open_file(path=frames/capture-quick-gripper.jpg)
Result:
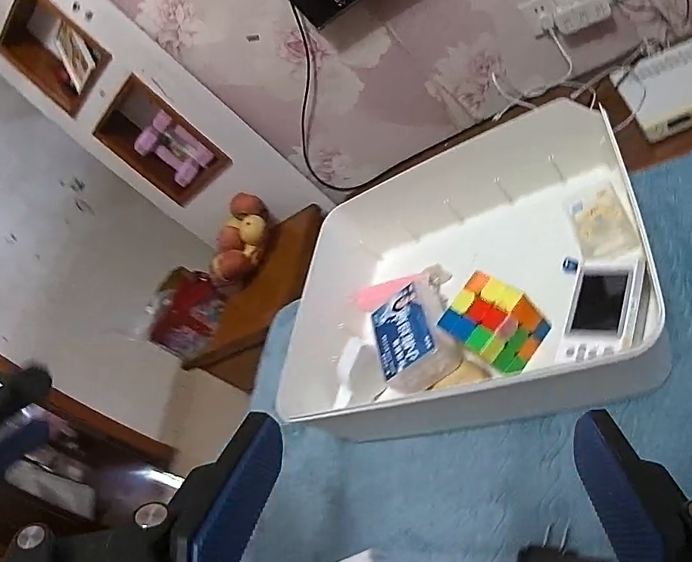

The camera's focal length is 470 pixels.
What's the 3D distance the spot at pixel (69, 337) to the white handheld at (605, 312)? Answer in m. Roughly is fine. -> 2.3 m
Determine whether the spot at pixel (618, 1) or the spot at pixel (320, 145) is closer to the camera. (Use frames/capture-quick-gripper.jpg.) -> the spot at pixel (618, 1)
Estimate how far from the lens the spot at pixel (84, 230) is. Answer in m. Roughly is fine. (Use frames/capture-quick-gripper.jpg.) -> 2.2 m
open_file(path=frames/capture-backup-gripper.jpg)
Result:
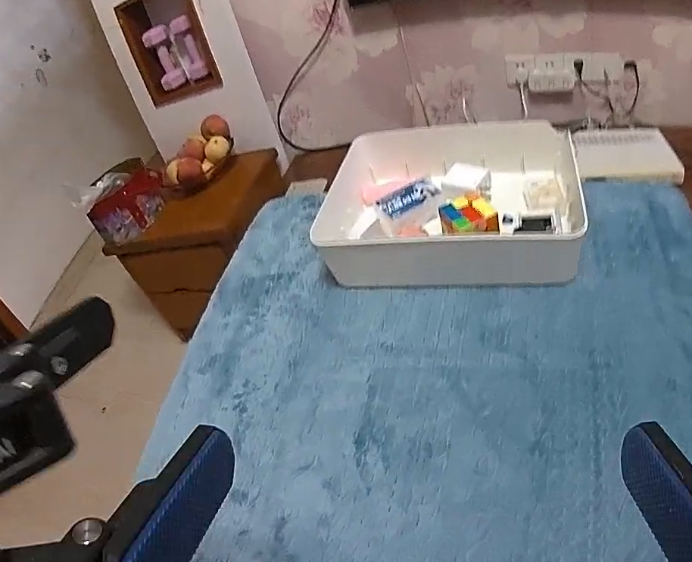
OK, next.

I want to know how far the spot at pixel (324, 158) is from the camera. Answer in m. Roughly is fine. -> 1.5 m
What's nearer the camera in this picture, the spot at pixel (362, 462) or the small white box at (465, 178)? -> the spot at pixel (362, 462)
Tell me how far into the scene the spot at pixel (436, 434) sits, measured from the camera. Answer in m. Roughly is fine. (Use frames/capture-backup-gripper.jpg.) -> 0.4 m
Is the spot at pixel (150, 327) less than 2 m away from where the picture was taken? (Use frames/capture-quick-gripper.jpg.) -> yes
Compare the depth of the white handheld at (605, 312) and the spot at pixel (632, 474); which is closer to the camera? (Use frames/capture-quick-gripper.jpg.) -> the spot at pixel (632, 474)
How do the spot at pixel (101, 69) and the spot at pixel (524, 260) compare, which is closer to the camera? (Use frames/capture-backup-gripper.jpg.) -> the spot at pixel (524, 260)
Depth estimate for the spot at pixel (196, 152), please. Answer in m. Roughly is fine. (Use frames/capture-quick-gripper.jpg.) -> 1.3 m
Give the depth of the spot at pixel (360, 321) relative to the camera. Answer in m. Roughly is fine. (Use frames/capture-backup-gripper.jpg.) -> 0.5 m
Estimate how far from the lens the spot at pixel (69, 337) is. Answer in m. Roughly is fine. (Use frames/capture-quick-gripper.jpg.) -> 2.0 m
